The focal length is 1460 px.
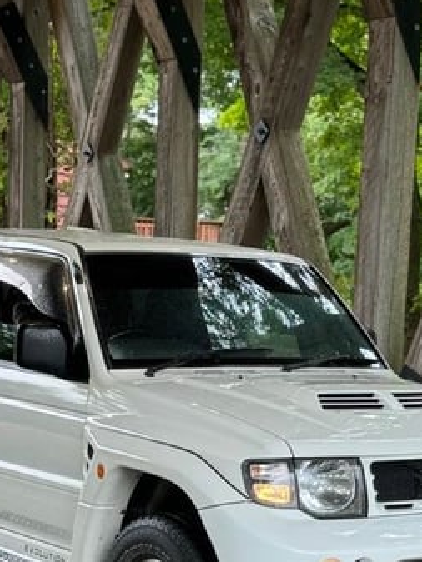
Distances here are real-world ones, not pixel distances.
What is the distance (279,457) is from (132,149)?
91.8 feet

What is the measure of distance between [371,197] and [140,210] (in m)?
26.6

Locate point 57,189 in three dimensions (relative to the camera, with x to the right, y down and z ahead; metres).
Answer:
(-2.21, -1.31, 21.24)

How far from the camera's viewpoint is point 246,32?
1088 cm

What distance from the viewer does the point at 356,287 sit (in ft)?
32.1

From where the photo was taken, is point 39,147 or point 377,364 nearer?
point 377,364

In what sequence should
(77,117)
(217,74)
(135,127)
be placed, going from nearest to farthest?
(77,117), (217,74), (135,127)

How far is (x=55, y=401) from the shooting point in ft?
22.4

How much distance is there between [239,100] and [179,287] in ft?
49.8

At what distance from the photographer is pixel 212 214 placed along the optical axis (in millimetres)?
39271

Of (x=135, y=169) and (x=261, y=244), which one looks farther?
(x=135, y=169)

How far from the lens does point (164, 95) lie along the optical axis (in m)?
11.3

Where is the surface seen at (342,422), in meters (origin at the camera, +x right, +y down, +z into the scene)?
(0.55, 0.59, 6.06)

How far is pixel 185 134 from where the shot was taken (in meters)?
11.4

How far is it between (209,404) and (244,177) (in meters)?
4.64

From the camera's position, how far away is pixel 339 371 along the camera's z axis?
7263mm

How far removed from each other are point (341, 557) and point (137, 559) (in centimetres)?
102

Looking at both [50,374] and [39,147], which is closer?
[50,374]

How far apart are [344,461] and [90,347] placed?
159 centimetres

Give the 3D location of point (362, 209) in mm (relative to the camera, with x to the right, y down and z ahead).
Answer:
(1008, -473, 9775)

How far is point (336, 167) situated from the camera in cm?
2199

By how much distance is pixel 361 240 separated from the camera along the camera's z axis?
32.1 feet

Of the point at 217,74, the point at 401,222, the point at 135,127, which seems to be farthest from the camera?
the point at 135,127
